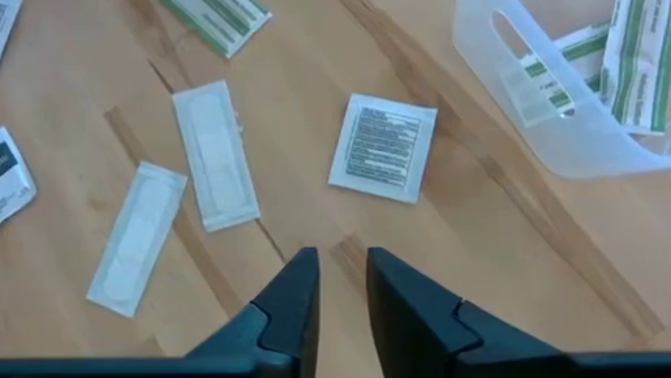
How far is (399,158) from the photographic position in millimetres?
245

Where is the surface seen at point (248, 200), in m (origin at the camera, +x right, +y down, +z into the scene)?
(-0.052, 0.007, 0.248)

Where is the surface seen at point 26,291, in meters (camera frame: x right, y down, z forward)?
(-0.191, 0.063, 0.247)

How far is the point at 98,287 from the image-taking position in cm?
24.5

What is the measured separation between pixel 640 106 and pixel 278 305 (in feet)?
0.789

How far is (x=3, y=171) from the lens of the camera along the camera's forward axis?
0.260 meters

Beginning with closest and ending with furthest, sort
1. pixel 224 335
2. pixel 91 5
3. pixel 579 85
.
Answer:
pixel 224 335 → pixel 579 85 → pixel 91 5

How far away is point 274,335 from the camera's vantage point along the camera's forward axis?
6.2 centimetres

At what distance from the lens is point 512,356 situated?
0.059 m

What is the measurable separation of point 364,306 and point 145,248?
0.134 metres

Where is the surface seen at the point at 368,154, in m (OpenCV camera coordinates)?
(0.018, -0.020, 0.247)

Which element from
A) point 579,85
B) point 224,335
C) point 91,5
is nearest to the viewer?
point 224,335

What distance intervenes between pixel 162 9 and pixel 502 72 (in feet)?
0.700

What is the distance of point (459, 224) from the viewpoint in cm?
23.9

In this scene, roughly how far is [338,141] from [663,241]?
7.13 inches

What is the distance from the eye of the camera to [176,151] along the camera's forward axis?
0.256m

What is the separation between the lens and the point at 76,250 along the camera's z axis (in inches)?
9.82

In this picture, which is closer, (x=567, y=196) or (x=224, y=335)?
(x=224, y=335)

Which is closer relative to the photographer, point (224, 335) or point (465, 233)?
point (224, 335)

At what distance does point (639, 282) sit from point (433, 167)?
4.76 inches

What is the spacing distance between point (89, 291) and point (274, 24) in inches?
7.87

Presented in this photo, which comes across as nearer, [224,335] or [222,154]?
[224,335]

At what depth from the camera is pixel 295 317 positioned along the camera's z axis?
0.225ft
